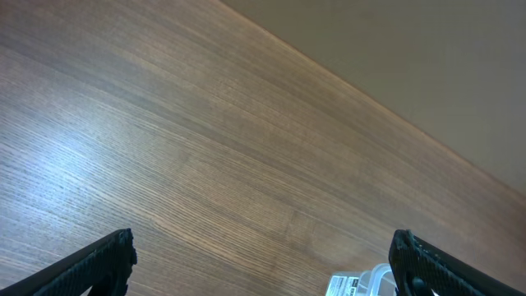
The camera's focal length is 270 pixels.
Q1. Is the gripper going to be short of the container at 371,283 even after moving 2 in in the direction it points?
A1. yes

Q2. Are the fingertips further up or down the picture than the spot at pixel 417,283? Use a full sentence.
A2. In the picture, the fingertips appear further up.

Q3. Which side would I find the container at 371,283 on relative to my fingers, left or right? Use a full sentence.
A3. The side of the gripper that the container at 371,283 is on is the right.

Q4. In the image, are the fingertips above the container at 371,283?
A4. Yes.

